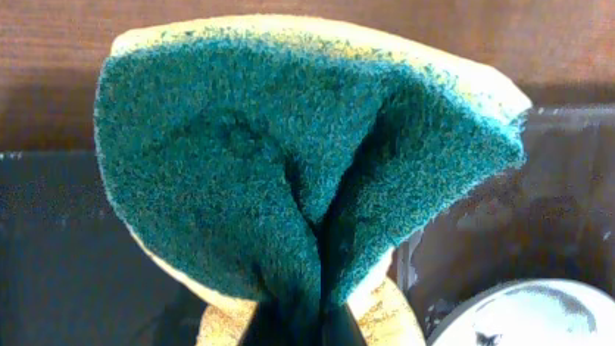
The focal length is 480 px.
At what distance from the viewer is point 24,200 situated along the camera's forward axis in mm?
273

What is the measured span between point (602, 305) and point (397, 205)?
0.337 metres

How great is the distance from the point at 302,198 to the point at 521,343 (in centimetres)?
32.0

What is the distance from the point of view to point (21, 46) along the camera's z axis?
260 mm

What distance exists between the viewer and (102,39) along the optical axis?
26.6cm

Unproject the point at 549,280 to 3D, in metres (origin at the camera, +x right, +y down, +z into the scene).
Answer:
(0.170, 0.075, 0.338)

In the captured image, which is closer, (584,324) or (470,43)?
(470,43)

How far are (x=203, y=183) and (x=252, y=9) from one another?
211mm

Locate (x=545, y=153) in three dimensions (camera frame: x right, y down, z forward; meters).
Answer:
(0.162, -0.013, 0.324)

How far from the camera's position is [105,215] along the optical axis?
0.283m

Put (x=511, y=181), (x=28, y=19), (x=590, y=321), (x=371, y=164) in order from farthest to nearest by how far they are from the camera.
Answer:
(x=590, y=321) > (x=511, y=181) > (x=28, y=19) > (x=371, y=164)

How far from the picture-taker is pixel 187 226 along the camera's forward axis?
0.092 meters

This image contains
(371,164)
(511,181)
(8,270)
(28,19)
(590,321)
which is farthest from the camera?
(590,321)

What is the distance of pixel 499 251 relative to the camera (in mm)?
332

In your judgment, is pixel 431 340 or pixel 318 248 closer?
pixel 318 248

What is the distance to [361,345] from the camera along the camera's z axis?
0.238 ft

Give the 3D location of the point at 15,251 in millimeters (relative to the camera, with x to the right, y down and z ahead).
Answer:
(-170, 45, 278)

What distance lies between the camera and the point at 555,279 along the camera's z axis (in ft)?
1.127

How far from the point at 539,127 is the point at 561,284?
0.114 m

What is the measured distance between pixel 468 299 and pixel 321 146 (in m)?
0.285

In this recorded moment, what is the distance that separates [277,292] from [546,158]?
0.292m

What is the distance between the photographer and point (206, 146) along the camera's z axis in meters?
0.090

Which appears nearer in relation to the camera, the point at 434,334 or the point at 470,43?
the point at 470,43
